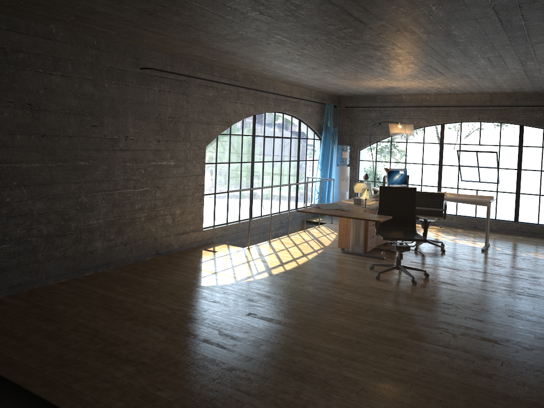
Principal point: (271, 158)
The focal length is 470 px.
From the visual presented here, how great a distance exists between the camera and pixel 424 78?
7.01m

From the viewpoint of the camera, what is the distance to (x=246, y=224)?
7445 millimetres

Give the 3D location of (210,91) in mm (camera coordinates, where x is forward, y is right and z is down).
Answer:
(6522, -861, -937)

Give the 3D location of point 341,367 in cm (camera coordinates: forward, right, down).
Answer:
(314, 47, 140)

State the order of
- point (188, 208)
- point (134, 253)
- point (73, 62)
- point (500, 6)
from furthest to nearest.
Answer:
point (188, 208), point (134, 253), point (73, 62), point (500, 6)

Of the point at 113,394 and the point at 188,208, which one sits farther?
the point at 188,208

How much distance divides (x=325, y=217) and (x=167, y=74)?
490cm

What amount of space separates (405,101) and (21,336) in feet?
25.8

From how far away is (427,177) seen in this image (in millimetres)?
22727

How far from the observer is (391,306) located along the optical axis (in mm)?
4358

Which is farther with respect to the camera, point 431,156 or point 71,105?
point 431,156

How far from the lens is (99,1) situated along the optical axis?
362 cm

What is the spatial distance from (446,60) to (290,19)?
7.95 ft

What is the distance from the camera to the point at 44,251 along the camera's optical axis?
455 centimetres

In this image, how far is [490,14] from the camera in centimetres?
354

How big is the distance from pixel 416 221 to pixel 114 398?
7615mm

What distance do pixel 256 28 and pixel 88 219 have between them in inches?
104

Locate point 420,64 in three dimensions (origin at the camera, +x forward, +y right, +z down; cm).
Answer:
(581, 184, -116)

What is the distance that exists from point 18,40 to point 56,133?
0.91 m

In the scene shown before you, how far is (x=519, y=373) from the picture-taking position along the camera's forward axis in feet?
10.3

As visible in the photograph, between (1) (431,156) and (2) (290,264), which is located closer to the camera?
(2) (290,264)

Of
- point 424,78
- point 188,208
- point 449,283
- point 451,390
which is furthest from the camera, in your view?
point 424,78

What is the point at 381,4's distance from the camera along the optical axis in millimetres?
3402
